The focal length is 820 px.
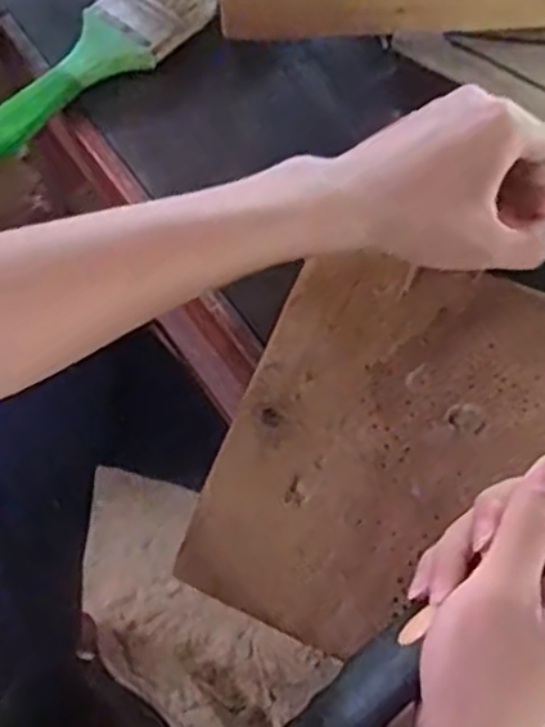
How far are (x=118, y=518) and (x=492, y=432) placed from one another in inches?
30.29

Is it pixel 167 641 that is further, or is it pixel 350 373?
pixel 167 641

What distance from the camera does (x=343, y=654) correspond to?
1.251 ft

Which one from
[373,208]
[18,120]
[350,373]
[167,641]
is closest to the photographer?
[373,208]

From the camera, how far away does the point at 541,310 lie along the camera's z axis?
1.469ft

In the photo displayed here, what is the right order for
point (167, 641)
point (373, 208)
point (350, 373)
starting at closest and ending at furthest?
point (373, 208)
point (350, 373)
point (167, 641)

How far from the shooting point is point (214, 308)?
0.465 m

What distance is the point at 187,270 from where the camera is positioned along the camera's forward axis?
0.386m

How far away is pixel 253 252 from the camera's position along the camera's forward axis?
15.39 inches

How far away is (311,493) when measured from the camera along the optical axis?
40.9 centimetres

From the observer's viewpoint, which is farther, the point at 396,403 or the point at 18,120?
the point at 18,120

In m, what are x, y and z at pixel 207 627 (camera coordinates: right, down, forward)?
(-0.083, 0.339, 1.048)

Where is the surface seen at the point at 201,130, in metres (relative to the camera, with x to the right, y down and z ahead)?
(-0.049, -0.161, 0.566)

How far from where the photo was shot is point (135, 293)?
0.385m

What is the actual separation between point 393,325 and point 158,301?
0.130 metres

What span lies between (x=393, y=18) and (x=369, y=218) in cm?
16.7

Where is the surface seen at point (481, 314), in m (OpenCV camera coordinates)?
(0.116, -0.027, 0.447)

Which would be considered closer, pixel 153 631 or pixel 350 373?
pixel 350 373

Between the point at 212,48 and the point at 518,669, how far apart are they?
420 millimetres

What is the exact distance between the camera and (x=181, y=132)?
0.564 meters

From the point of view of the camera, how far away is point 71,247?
37.4 centimetres

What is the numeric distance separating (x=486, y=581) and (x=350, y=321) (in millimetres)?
168

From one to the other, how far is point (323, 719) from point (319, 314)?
20.3cm
